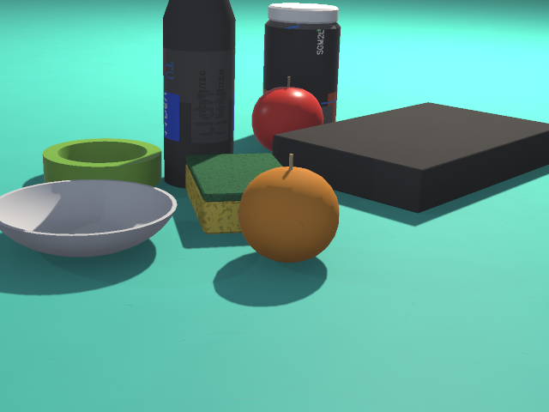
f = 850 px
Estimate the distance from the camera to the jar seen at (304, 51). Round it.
86 cm
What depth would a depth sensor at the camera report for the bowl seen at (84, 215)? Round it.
62 cm
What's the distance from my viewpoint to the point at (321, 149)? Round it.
73 cm
